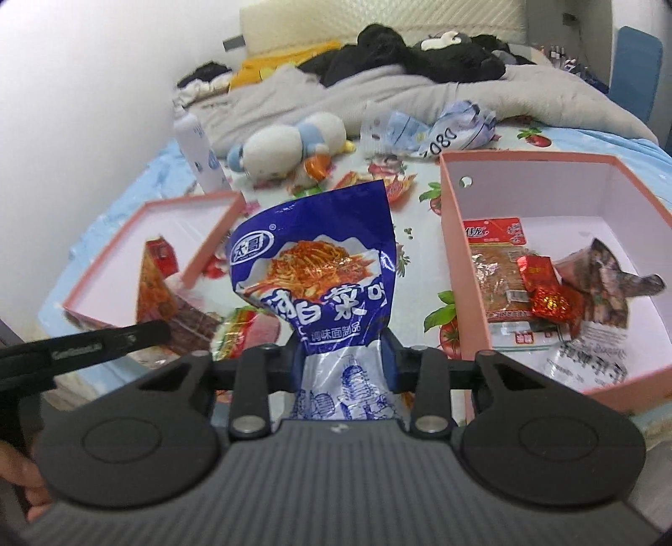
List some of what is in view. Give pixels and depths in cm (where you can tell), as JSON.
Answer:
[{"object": "blue packet", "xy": [319, 273], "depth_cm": 14.8}, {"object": "shallow tray", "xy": [210, 248], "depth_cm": 50.5}, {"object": "deeper box", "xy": [462, 269]}]

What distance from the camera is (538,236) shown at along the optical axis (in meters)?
0.400

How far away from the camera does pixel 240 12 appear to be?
4.981ft

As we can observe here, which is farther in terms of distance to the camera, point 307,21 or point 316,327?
point 307,21

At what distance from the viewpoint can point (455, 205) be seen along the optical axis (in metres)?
0.304

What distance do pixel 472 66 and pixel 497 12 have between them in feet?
4.079

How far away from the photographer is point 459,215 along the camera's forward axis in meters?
0.287

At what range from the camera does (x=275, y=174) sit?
0.631 metres

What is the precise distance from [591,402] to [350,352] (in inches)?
3.68

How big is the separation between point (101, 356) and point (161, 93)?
2.073 m

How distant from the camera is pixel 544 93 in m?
0.619

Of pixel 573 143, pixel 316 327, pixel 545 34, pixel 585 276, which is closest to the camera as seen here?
pixel 316 327

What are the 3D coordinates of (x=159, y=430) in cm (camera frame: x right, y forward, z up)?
(-3.6, 4.7, -3.4)

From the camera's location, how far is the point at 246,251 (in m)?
0.154

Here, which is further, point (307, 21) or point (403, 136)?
point (307, 21)

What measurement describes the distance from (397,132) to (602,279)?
0.541 m

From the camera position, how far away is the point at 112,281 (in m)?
0.516

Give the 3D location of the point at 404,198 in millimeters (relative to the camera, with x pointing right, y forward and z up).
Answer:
(108, 524, 106)
